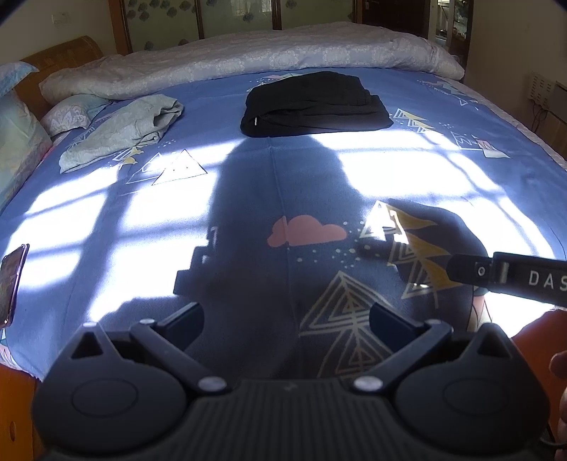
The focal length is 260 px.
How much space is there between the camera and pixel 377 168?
343 millimetres

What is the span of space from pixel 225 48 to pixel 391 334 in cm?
124.6

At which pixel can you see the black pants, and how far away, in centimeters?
(315,105), 42.6 centimeters

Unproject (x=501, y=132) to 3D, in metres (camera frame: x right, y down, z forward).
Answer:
(0.538, -0.282, 0.464)

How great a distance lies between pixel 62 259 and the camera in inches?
10.01

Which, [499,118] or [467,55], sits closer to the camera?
[499,118]

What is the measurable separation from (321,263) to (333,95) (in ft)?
1.199

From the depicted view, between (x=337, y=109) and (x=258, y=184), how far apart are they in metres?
0.230

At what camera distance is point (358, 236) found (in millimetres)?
257

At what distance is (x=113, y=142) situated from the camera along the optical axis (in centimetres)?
43.1

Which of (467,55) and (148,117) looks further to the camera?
(467,55)

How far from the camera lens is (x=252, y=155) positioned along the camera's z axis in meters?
0.380

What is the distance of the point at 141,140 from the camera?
445 mm

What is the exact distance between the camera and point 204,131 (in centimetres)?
46.1

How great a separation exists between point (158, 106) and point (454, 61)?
113.9 centimetres

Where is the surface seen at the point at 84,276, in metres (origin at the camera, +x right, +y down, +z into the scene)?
(-0.236, 0.037, 0.235)

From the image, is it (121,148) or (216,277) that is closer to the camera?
(216,277)

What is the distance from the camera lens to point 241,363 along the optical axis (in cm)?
17.6
